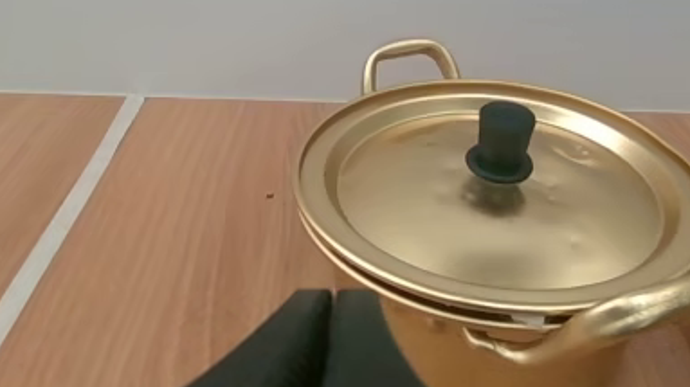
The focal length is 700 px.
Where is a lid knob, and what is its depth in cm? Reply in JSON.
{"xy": [499, 161], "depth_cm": 28.2}
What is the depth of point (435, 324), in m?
0.24
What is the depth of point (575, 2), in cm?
47.0
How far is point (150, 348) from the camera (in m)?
0.30
